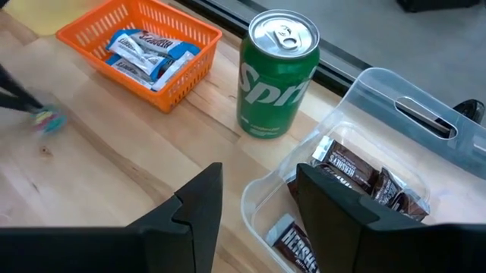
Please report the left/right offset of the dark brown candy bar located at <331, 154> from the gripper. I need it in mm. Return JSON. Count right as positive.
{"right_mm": 82}
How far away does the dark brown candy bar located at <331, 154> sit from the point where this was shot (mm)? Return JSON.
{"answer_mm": 257}
